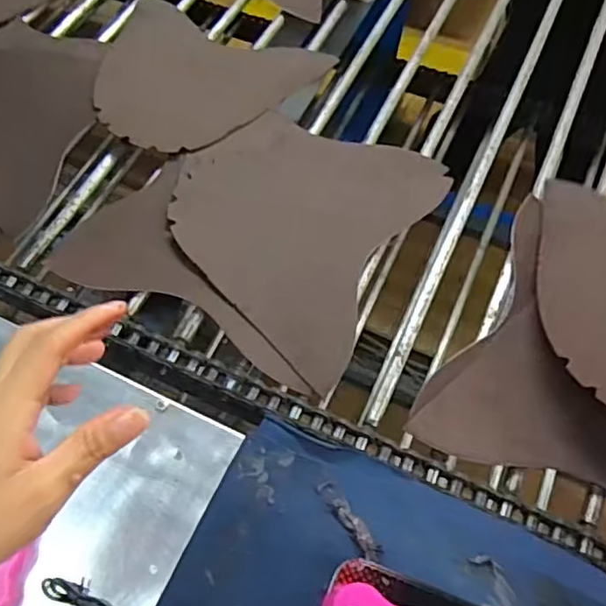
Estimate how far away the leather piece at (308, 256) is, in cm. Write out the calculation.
Opposite edges: (403, 149), (270, 378)
True size ≈ 25.1 cm
Size in the image = √((403 − 270)² + (378 − 149)²) = 265 px
Focal length ≈ 630 px
Depth = focal length × true size ÷ size in the image = 630 × 25.1 ÷ 265 = 59.7 cm
